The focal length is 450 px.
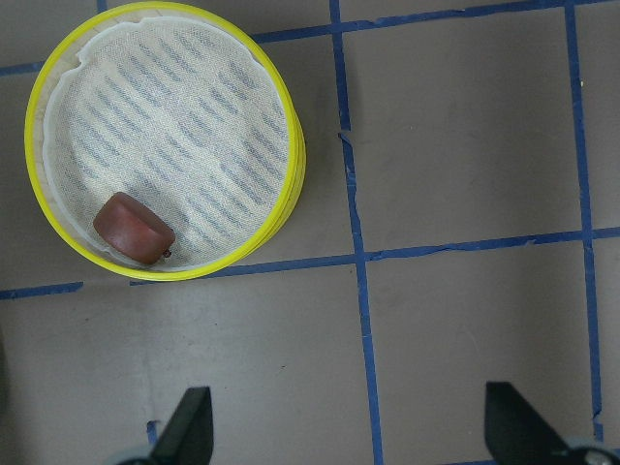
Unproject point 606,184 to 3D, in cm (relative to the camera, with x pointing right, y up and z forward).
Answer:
(30.4, 5.0, 46.2)

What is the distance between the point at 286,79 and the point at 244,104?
100 millimetres

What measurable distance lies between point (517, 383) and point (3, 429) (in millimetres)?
574

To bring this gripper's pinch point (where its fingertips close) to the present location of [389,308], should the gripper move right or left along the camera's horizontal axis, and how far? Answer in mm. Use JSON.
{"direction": "right", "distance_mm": 71}

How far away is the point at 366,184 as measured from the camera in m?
0.47

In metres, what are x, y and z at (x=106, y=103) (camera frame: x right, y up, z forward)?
(-0.178, 0.112, 0.388)

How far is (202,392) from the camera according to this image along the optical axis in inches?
5.52

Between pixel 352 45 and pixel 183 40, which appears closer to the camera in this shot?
pixel 183 40

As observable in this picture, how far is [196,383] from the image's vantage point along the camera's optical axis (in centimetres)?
49.3

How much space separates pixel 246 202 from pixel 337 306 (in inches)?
6.37

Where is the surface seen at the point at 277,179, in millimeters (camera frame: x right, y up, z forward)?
(-30, 46, 388)

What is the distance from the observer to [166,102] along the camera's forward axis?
15.27 inches

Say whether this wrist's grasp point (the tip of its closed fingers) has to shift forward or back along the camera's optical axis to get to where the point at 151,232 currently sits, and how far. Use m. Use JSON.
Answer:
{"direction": "forward", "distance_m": 0.202}

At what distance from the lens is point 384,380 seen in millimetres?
485

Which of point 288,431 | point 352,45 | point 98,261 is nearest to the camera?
point 98,261

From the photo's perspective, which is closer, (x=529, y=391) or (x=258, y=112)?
(x=258, y=112)

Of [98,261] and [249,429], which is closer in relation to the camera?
[98,261]

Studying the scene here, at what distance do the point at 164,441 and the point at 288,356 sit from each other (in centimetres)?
38.3

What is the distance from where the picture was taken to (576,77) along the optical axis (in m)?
0.46

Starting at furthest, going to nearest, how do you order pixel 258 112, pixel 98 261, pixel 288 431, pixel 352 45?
pixel 288 431 → pixel 352 45 → pixel 258 112 → pixel 98 261

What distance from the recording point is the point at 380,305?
0.48m

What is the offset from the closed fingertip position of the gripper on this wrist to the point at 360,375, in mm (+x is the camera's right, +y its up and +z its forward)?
(41, -96, 326)

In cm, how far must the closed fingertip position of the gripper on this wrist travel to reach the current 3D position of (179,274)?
23.3

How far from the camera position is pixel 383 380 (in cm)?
48.5

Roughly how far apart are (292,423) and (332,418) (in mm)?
45

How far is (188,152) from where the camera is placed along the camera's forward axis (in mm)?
391

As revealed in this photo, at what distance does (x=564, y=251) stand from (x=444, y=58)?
0.23 meters
